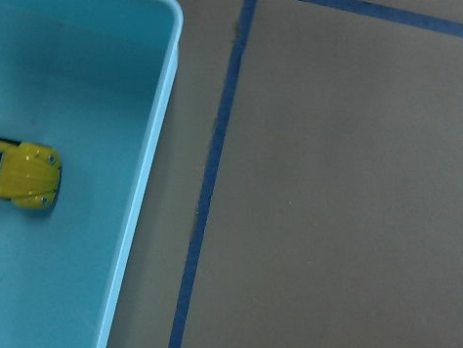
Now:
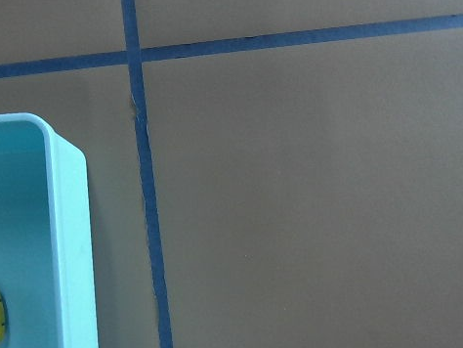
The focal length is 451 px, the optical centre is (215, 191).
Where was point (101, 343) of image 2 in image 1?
[135, 238]
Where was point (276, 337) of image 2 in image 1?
[293, 285]
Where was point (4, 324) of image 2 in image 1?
[56, 190]
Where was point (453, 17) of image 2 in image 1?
out of view
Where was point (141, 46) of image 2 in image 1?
out of view
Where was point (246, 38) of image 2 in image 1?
[363, 2]
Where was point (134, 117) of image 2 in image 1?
[234, 42]
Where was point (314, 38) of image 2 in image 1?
[425, 24]
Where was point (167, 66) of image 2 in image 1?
[281, 4]
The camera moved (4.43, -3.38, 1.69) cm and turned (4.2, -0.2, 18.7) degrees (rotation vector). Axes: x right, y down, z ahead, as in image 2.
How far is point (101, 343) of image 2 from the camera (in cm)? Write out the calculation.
Same point in image 1: (135, 238)
Lens distortion: small
Corrected for the turn = (135, 238) rotated by (-4.2, 0.2, -18.7) degrees = (161, 294)
Shift in x = 161 - 101 = 60 px
Pixels from centre = 161 - 215 = -54 px
Depth = (focal length * move right - pixels from centre * move ahead) / shift = (451 * 4.43 - (-54) * 1.69) / 60 = (1997.93 - (-91.26)) / 60 = 2089.19 / 60 = 34.8 cm
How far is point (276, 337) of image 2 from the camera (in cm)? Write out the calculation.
Same point in image 1: (293, 285)
Lens distortion: small
Corrected for the turn = (293, 285) rotated by (-4.2, 0.2, -18.7) degrees = (328, 289)
Shift in x = 328 - 276 = 52 px
Pixels from centre = 328 - 215 = 113 px
Depth = (focal length * move right - pixels from centre * move ahead) / shift = (451 * 4.43 - 113 * 1.69) / 52 = (1997.93 - 190.97) / 52 = 1806.96 / 52 = 34.7 cm
